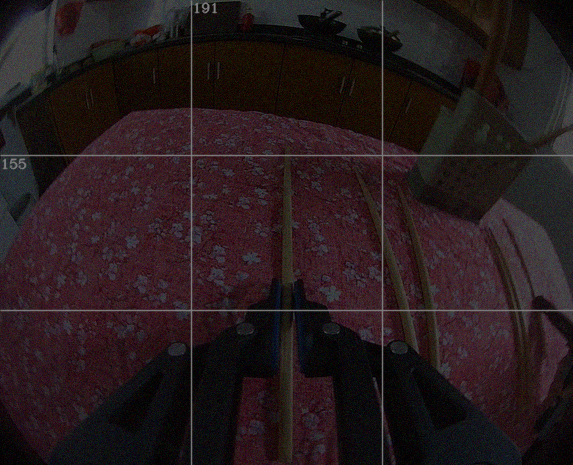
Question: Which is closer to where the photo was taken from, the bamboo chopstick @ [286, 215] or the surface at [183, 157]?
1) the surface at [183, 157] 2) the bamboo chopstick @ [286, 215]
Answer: 2

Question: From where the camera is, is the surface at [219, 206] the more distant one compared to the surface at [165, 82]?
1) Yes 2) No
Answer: 2

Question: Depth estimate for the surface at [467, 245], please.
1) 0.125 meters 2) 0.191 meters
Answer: 2

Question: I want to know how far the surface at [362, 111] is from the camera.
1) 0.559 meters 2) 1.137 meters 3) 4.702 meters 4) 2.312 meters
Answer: 2

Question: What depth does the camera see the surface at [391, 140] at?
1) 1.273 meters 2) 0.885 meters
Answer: 1

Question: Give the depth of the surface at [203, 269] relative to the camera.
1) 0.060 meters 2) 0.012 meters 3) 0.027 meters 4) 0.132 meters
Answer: 4

